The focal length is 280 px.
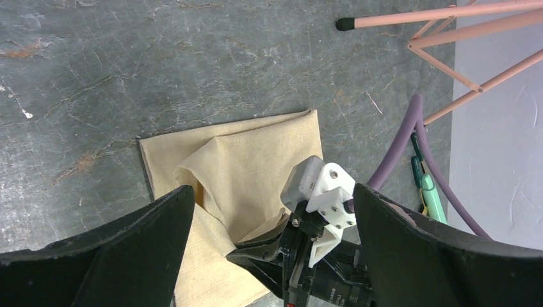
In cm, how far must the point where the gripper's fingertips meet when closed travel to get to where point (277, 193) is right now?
24.7

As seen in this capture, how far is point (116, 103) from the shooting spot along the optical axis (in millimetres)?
264

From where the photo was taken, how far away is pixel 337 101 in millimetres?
457

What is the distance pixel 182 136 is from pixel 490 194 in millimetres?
802

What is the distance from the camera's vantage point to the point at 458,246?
0.221 ft

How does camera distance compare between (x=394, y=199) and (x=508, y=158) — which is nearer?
(x=394, y=199)

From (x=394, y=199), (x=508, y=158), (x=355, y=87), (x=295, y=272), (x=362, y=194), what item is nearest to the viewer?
(x=362, y=194)

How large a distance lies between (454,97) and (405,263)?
32.81 inches

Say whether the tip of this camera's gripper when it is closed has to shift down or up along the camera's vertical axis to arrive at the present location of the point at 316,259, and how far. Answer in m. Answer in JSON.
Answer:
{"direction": "down", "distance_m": 0.063}

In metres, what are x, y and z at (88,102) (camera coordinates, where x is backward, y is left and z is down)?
(-0.251, 0.172, -0.048)

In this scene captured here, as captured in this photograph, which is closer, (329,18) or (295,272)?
(295,272)

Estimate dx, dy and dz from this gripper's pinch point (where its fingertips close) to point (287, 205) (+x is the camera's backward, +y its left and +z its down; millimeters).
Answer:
(-53, -11, 19)

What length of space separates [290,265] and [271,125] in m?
0.200

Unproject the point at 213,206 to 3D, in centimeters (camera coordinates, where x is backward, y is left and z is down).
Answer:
(-32.1, 7.2, 6.0)

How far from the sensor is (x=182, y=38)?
0.975 ft

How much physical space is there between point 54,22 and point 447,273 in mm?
316

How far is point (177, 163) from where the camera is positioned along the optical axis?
0.995ft

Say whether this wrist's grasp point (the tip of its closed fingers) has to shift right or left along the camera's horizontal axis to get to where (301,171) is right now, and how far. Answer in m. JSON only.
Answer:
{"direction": "right", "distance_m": 0.021}

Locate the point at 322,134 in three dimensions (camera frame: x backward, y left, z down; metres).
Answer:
(-0.442, -0.074, -0.032)

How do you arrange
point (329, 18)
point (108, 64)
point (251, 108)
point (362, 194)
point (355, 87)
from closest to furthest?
point (362, 194) < point (108, 64) < point (251, 108) < point (329, 18) < point (355, 87)

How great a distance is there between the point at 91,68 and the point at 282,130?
9.09 inches

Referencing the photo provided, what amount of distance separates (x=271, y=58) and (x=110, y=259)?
0.338 metres

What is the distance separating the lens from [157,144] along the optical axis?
0.951ft

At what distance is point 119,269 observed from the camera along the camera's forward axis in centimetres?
7.7

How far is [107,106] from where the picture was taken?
0.855ft

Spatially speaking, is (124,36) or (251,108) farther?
(251,108)

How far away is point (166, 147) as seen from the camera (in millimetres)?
296
